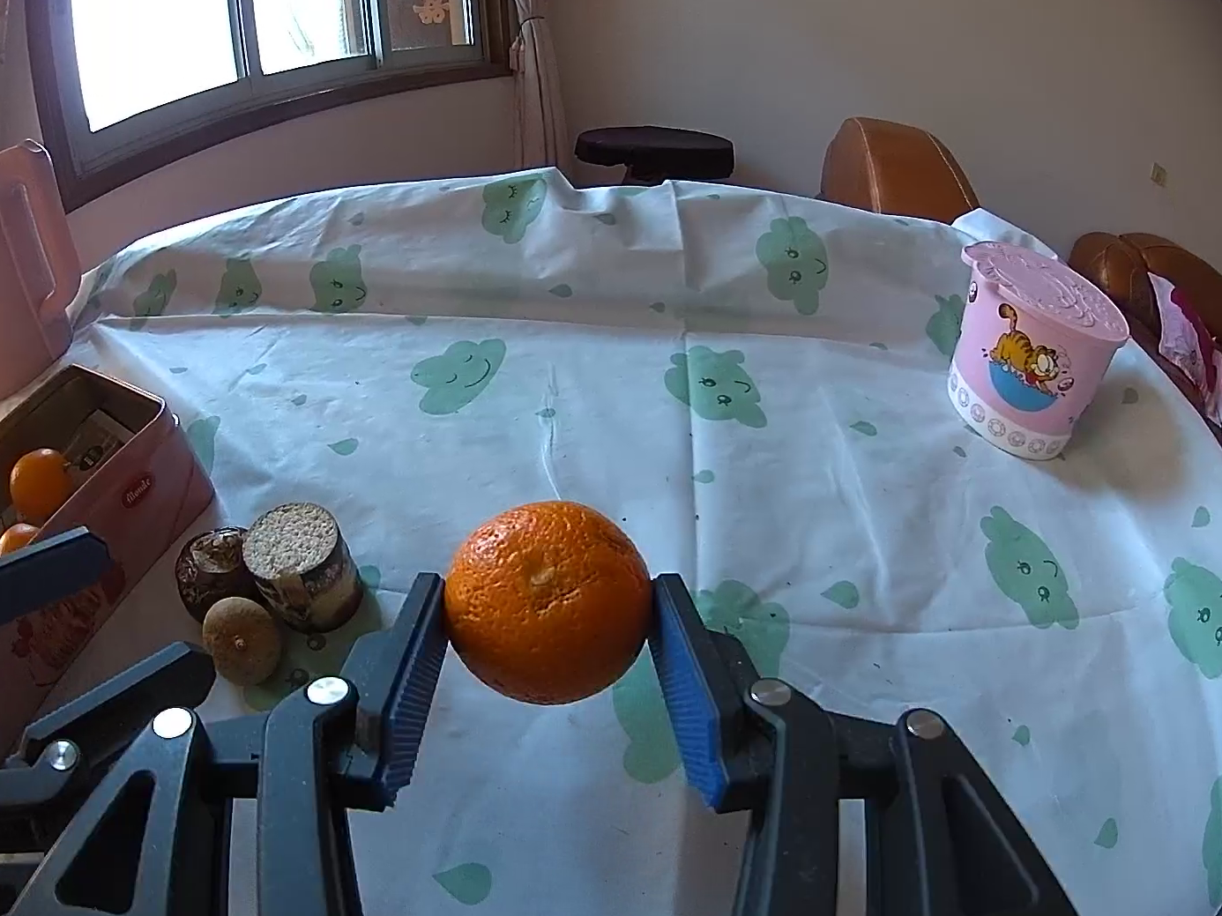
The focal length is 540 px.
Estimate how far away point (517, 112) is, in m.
1.978
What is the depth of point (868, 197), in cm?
92.0
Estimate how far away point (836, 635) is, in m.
0.143
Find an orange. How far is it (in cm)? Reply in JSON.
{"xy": [549, 600], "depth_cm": 10.0}
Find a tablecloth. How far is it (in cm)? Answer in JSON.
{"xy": [627, 369], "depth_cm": 25.6}
